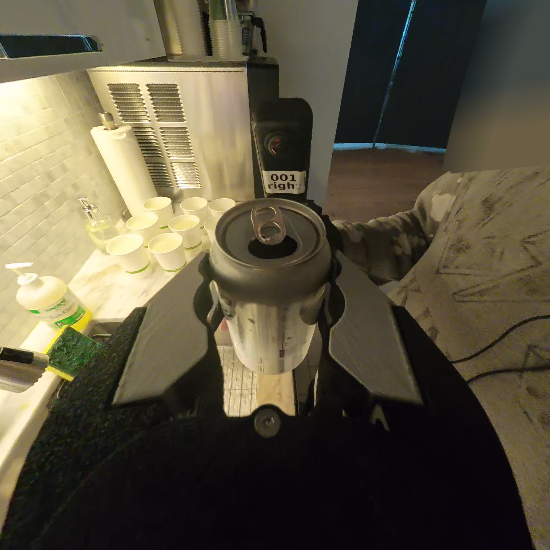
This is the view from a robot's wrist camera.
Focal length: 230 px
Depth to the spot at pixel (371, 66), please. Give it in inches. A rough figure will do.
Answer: about 134 in
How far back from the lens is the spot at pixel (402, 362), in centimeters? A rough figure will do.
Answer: about 7 cm
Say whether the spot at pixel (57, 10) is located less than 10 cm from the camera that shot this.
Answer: no
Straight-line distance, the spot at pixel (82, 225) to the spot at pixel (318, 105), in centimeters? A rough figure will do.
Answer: about 160 cm
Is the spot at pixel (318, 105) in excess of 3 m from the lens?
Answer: no
